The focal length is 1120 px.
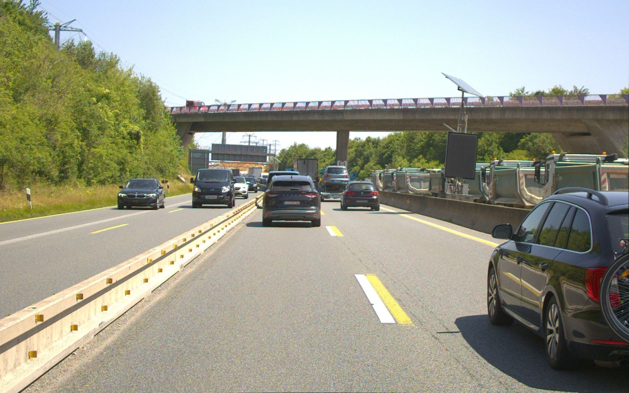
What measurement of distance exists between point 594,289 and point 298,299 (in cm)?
719

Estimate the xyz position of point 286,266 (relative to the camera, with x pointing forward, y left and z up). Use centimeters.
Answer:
(1910, 44, -125)

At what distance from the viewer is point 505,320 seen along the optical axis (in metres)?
11.3

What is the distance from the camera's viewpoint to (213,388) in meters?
8.03

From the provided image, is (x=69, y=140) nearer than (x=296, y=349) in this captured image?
No

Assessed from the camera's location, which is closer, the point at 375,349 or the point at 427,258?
the point at 375,349

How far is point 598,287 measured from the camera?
7829 millimetres

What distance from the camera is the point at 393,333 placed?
441 inches

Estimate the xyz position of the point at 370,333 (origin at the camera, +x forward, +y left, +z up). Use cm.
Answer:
(1116, -57, -139)

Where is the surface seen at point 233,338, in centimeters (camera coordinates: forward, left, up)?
(1055, 75, -136)

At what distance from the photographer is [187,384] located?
325 inches

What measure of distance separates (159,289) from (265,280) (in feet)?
8.58

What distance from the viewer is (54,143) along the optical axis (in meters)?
54.7

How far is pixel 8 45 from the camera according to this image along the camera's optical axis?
63960 mm

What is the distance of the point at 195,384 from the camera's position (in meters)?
8.17

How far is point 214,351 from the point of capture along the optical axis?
9.77 m

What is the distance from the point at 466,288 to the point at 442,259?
19.1 ft

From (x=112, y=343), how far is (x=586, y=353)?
4.28 meters

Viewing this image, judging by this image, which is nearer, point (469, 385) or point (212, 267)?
point (469, 385)

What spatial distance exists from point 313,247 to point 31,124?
3372cm

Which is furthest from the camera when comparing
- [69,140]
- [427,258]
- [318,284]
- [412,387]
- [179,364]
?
[69,140]

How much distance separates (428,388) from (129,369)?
239cm

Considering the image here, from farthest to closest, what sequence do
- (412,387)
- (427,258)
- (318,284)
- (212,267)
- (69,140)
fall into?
(69,140) > (427,258) > (212,267) > (318,284) > (412,387)
